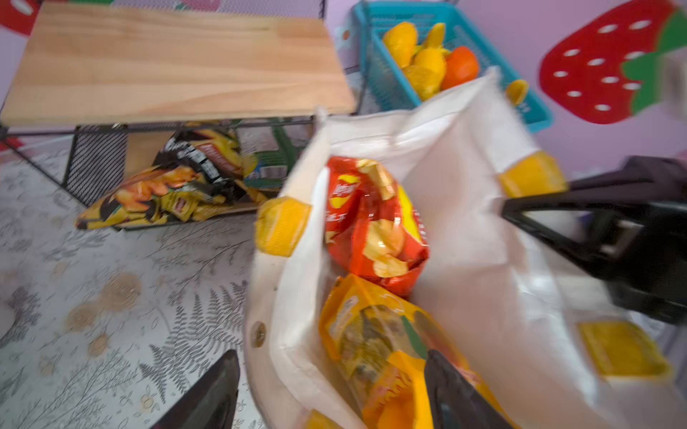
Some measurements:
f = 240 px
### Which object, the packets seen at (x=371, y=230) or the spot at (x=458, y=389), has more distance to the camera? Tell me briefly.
The packets seen at (x=371, y=230) sit farther back.

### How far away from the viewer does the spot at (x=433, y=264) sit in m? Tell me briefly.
That's 0.293 meters.

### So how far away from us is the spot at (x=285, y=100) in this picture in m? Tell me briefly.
0.236 meters or so.

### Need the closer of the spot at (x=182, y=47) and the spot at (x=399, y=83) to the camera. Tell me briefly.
The spot at (x=182, y=47) is closest.

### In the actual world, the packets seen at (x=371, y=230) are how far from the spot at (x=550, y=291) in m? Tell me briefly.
Estimated: 0.162 meters.

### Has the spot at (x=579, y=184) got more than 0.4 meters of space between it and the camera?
nope

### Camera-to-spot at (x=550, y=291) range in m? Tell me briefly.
0.208 meters, roughly.

